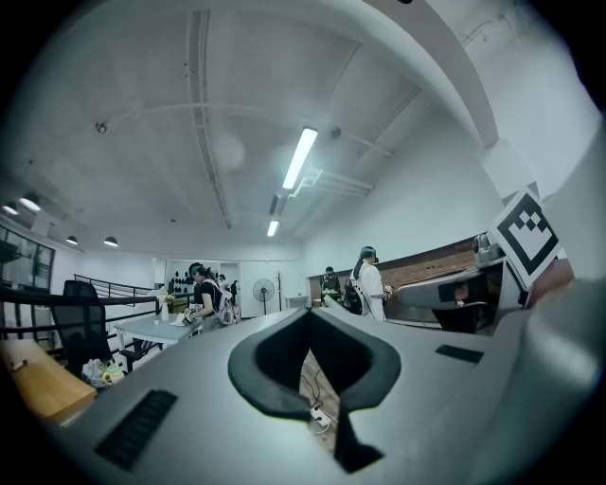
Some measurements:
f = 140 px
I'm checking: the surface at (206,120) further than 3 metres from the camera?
No.

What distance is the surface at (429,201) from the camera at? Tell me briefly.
About 1.59 metres.

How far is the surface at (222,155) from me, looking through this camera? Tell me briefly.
The camera is 2.21 metres from the surface at (222,155).

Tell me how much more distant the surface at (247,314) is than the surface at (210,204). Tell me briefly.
The surface at (247,314) sits 0.89 metres further back.

